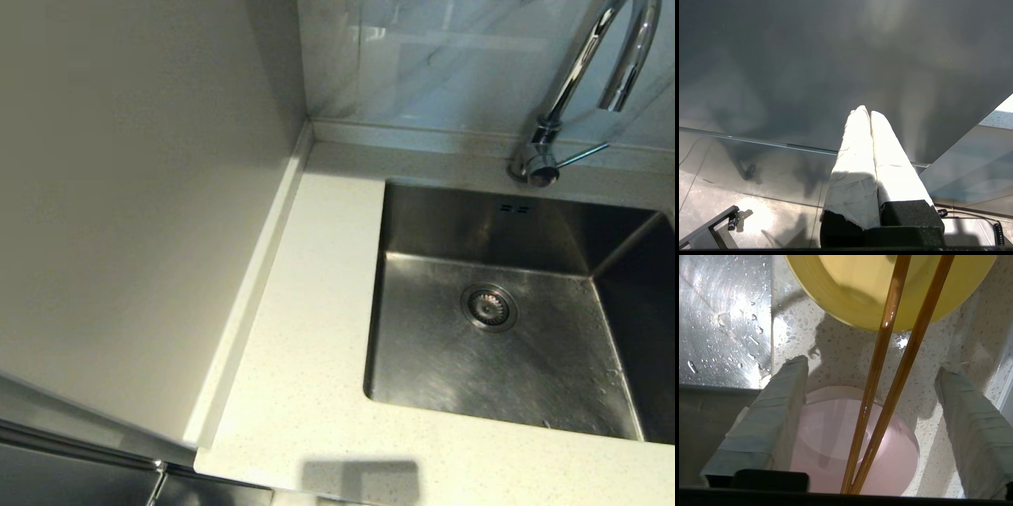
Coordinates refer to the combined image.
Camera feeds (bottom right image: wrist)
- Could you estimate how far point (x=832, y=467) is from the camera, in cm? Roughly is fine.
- approx. 21 centimeters
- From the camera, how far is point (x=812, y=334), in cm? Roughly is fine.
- approx. 18 centimeters
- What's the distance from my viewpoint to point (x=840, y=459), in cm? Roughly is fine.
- approx. 22 centimeters
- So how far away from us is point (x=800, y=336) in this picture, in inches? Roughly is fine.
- approx. 7 inches
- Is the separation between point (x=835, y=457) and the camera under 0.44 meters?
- yes
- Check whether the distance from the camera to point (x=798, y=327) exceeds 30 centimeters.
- no
